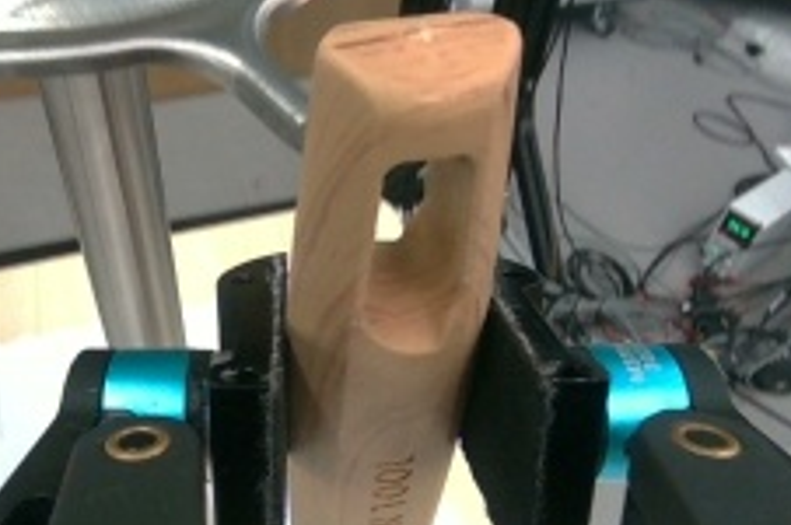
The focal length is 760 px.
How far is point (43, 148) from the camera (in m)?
1.799
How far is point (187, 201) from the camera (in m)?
1.691
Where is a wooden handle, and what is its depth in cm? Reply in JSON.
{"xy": [414, 75], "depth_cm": 7.2}
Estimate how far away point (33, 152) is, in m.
1.792
